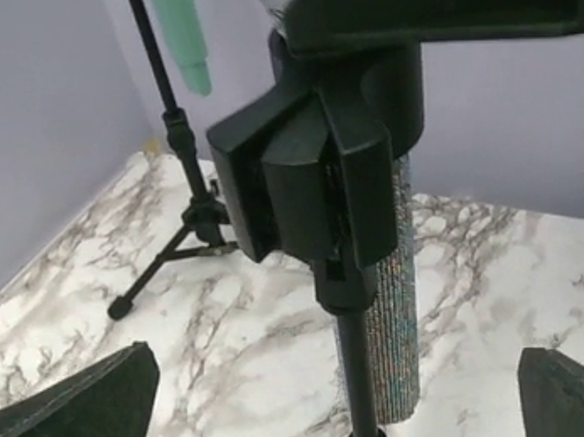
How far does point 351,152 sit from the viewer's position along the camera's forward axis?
16.5 cm

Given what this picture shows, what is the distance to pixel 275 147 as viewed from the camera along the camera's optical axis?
0.178m

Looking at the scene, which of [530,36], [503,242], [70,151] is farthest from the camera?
[70,151]

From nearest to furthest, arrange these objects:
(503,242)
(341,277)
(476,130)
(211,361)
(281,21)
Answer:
(281,21), (341,277), (211,361), (503,242), (476,130)

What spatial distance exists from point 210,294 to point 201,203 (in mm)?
83

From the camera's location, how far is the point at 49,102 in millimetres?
704

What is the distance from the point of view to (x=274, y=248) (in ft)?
0.640

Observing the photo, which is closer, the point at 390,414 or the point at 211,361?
the point at 390,414

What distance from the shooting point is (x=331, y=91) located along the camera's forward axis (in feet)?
0.624

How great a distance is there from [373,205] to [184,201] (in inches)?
22.38

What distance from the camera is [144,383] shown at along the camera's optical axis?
0.150 meters

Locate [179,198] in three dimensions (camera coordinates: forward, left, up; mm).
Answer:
(735, 119, 20)

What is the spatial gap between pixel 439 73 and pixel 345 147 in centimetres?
49.7

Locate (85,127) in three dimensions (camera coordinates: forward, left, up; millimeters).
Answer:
(750, 219, 96)

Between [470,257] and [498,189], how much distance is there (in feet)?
0.407

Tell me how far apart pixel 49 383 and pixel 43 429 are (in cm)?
49.3

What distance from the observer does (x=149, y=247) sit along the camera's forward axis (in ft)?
2.223

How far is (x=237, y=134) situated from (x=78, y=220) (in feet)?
1.944

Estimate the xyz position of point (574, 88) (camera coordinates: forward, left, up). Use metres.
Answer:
(0.580, -0.253, 0.117)

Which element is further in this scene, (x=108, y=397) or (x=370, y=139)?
(x=370, y=139)

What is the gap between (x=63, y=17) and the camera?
0.706 meters

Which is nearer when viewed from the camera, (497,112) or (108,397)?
(108,397)

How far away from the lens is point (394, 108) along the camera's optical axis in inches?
7.95
